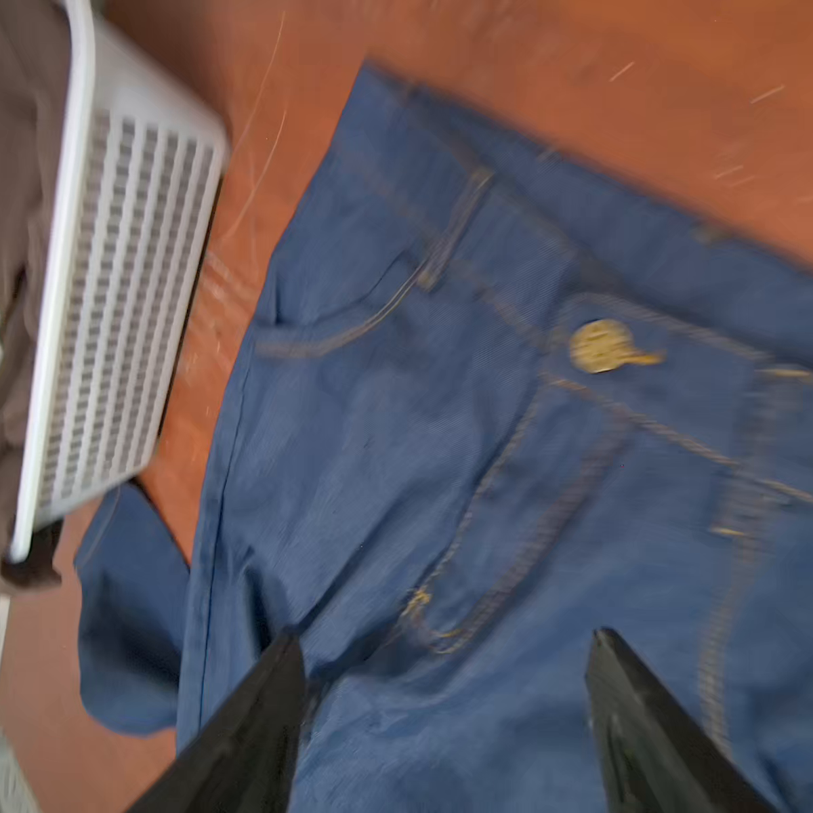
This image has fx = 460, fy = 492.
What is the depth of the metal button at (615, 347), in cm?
18.4
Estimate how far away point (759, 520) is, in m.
0.176
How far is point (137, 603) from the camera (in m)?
0.429
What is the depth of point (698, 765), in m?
0.061
